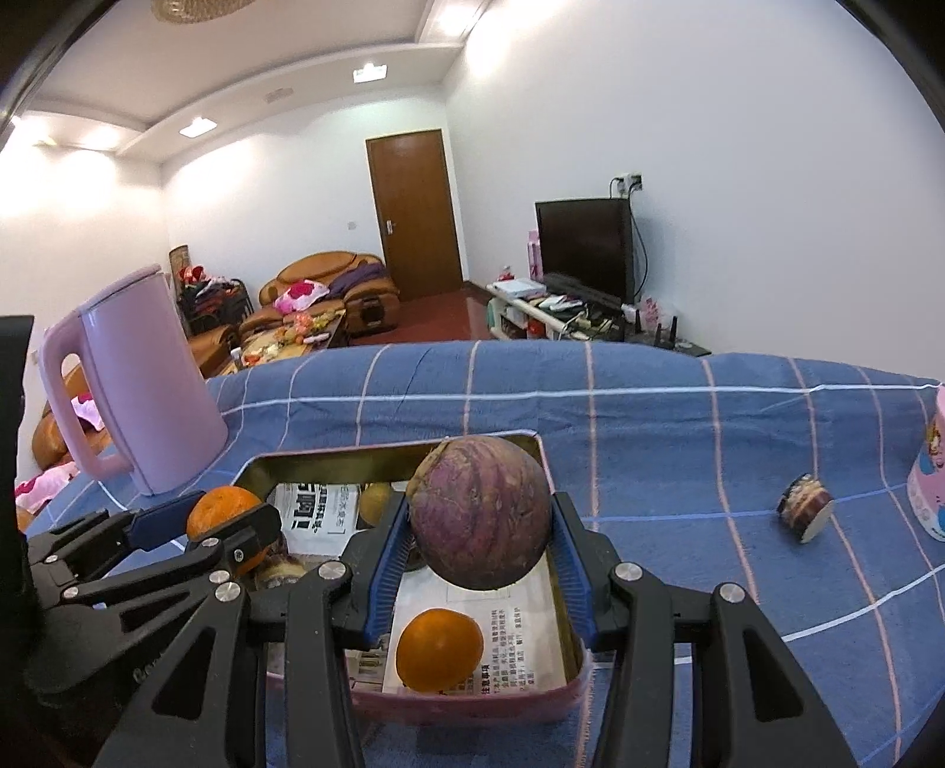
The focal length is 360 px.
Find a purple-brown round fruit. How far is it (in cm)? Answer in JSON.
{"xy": [480, 497], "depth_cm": 9.4}
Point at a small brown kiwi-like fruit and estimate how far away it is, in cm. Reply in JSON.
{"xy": [372, 502], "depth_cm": 20.7}
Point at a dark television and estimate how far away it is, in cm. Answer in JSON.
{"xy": [585, 236], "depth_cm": 146.5}
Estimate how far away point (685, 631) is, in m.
0.060
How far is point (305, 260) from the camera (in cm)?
331.0
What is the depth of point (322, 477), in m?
0.233
